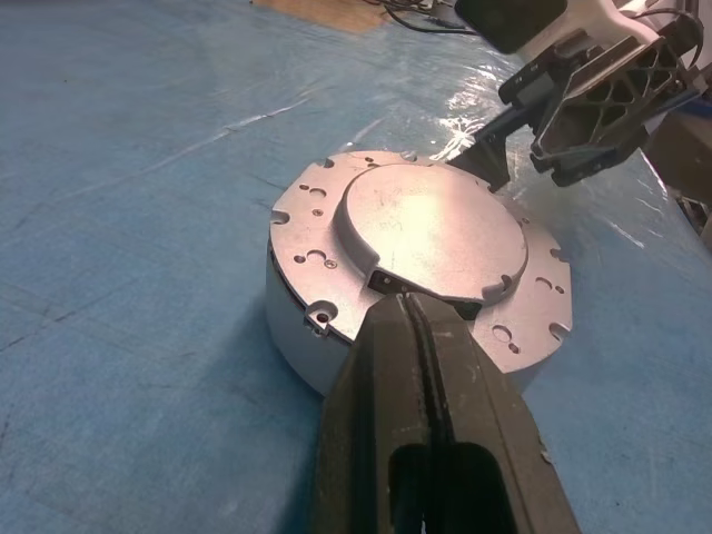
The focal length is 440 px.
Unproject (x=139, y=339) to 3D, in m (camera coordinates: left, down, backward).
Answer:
(0.066, 0.021, -0.130)

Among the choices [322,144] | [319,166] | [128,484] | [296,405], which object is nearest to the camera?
[128,484]

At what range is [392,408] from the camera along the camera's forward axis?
0.202ft

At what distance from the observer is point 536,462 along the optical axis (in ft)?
0.19

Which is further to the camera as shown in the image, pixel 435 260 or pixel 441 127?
pixel 441 127

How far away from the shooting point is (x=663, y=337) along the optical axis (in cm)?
18.9

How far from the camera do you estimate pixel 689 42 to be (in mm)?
160

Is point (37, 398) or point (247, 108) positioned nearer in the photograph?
point (37, 398)

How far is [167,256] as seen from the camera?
0.16m

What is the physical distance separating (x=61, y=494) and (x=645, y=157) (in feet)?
1.53

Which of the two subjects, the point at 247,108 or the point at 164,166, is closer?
the point at 164,166

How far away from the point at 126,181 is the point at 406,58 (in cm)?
39.2

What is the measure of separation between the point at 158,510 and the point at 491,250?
0.10 meters

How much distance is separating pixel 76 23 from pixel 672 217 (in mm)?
480

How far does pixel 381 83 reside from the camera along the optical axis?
38.4 centimetres

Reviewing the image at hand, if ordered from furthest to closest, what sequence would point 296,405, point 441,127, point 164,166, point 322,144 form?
1. point 441,127
2. point 322,144
3. point 164,166
4. point 296,405

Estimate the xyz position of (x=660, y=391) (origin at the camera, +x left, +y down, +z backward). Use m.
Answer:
(-0.112, 0.045, -0.161)

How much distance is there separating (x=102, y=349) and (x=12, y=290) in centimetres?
3.9

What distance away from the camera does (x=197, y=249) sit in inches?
6.53

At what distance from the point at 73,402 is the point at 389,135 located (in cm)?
24.3

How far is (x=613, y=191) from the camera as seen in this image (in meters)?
0.31

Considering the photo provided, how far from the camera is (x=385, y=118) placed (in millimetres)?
319

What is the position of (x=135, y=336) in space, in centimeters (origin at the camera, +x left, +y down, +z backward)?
(6.8, 2.0, -13.0)
